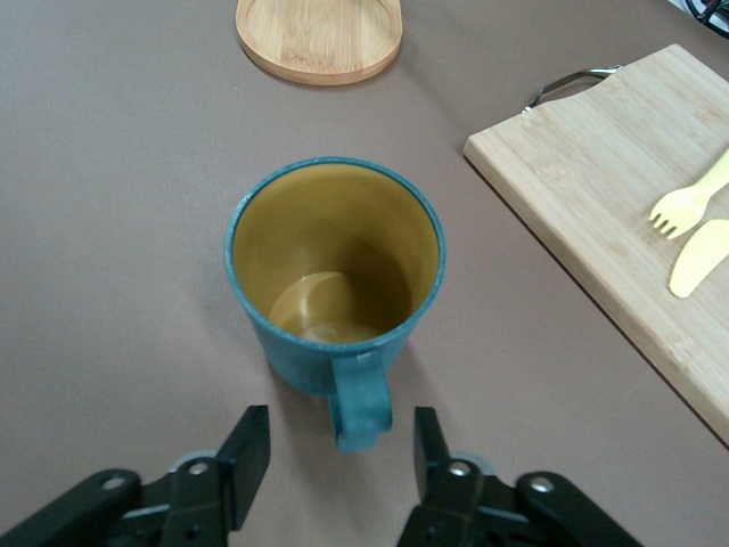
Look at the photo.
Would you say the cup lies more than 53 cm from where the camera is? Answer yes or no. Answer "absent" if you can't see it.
no

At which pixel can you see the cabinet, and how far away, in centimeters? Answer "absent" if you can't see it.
absent

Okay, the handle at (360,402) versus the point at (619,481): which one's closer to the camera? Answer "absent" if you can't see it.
the handle at (360,402)

